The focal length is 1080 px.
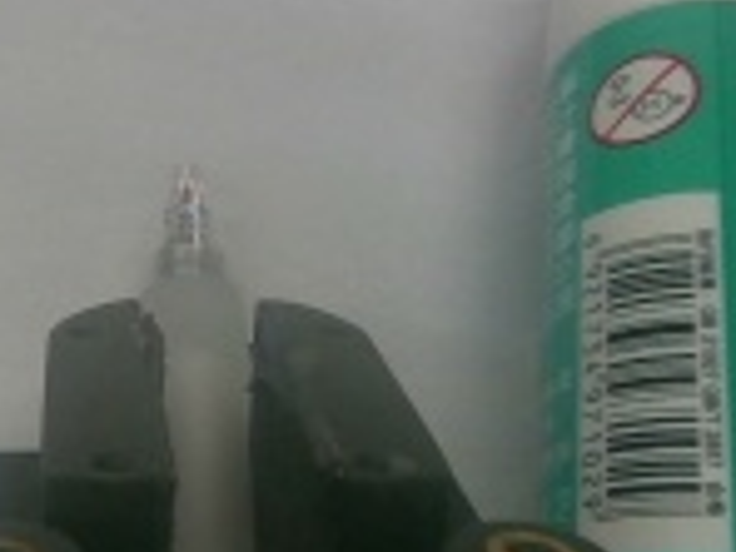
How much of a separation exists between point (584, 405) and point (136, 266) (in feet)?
0.16

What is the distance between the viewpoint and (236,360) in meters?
0.10

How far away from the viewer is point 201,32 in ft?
0.46

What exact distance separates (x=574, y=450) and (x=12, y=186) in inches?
2.74

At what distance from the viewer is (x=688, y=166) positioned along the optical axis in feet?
0.34

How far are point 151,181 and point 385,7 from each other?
1.52 inches

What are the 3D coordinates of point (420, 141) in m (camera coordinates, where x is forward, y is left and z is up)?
(0.134, -0.005, 0.015)

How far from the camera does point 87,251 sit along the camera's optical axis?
0.397ft

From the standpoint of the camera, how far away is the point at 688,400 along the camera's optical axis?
9.4 cm

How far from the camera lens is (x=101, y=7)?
0.14 m

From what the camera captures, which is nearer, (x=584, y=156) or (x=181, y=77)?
(x=584, y=156)

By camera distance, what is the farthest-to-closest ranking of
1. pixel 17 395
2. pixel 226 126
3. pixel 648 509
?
pixel 226 126 > pixel 17 395 > pixel 648 509

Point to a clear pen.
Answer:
[201, 305]

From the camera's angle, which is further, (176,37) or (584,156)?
(176,37)

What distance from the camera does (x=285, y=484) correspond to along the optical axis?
0.09 meters

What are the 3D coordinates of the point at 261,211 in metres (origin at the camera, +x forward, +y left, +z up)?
(0.127, 0.013, 0.007)

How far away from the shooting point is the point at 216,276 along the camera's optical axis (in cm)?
11.2
